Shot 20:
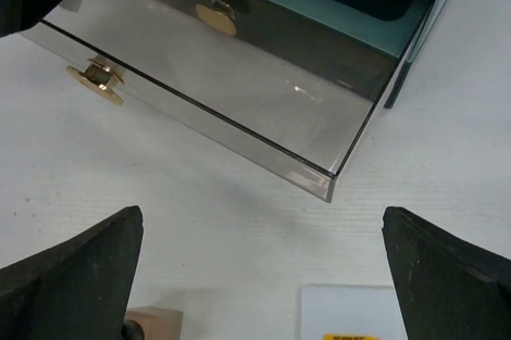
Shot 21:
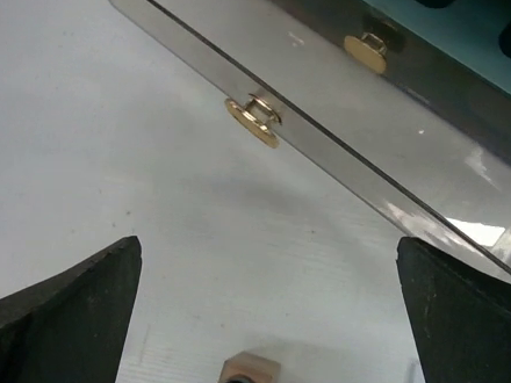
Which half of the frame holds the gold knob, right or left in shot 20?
left
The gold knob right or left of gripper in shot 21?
right
